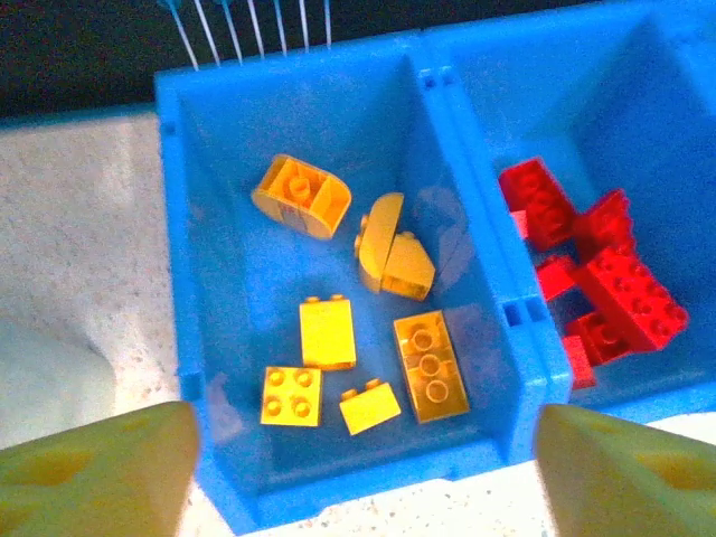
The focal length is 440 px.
Q: Would a move to the left bring the gripper in line with the yellow-orange legos at pixel <431, 364>?
A: No.
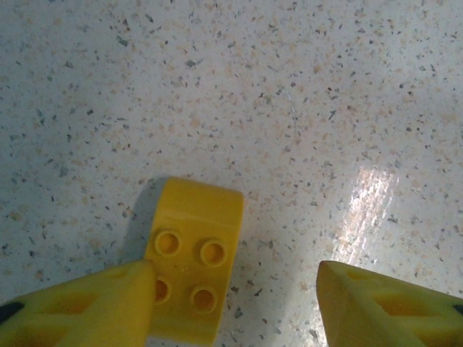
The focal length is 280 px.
Q: Would a move to the left bring the gripper in line with the brick at pixel <192, 264>?
A: Yes.
